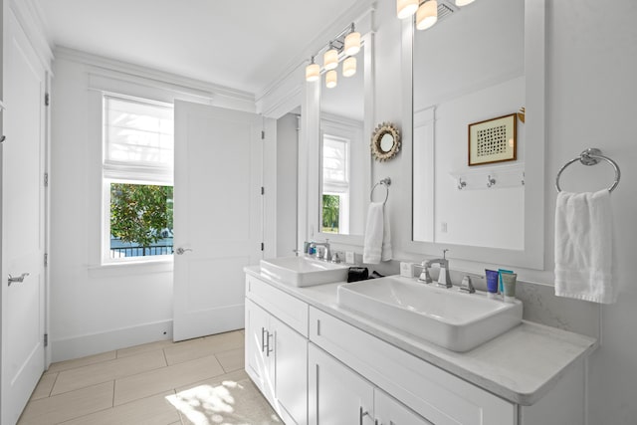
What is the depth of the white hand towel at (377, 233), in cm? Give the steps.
Edges: (377, 202), (377, 264)
Actual span ≈ 34.8 cm
Span in the image = 264 - 202 = 62 px
Focal length ≈ 300 px
Depth = focal length · actual span / span in the image = 300 · 34.8 / 62 = 168.4 cm
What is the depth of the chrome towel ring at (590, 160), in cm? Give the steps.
Edges: (556, 174), (621, 174)
Actual span ≈ 21.1 cm
Span in the image = 621 - 556 = 65 px
Depth = focal length · actual span / span in the image = 300 · 21.1 / 65 = 97.4 cm
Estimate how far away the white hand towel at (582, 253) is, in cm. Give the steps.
Edges: (585, 192), (585, 301)
Actual span ≈ 32.8 cm
Span in the image = 301 - 192 = 109 px
Depth = focal length · actual span / span in the image = 300 · 32.8 / 109 = 90.3 cm
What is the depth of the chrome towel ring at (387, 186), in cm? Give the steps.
Edges: (389, 177), (383, 205)
Actual span ≈ 16.4 cm
Span in the image = √((389 - 383)² + (205 - 177)²) = 29 px
Depth = focal length · actual span / span in the image = 300 · 16.4 / 29 = 169.7 cm
